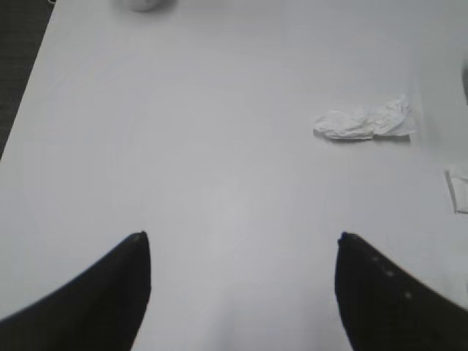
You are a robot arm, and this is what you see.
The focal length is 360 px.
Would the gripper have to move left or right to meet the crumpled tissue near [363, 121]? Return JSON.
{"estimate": "right"}
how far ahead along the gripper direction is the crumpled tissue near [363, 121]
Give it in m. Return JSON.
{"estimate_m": 0.270}
